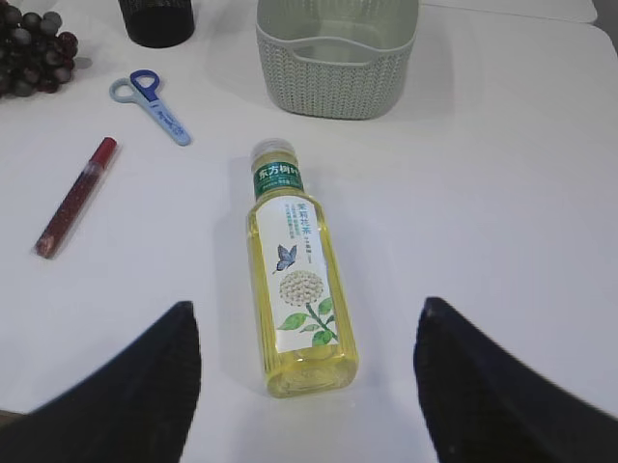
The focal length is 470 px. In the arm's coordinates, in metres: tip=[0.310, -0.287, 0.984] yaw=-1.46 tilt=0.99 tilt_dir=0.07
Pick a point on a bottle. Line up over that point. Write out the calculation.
Bottle: pixel (310, 356)
Where the gripper would land: (281, 434)
Gap right in the image: about 0.015 m
Gap up in the image: about 0.033 m
Image right, in the arm's axes = (cos(yaw), sin(yaw)) = (cos(-1.46), sin(-1.46)) = (0.111, -0.994)
Image up, in the arm's axes = (-sin(yaw), cos(yaw)) = (0.994, 0.111)
Move = gap right * image right + gap up * image up = 0.015 * (0.111, -0.994) + 0.033 * (0.994, 0.111) = (0.034, -0.011) m
New position = tip + move = (0.310, -0.287) + (0.034, -0.011) = (0.344, -0.298) m
Distance to move = sqrt(0.034^2 + (-0.011)^2) = 0.036 m
Lined up already (within 0.02 m)? 0.036 >= 0.02, so no
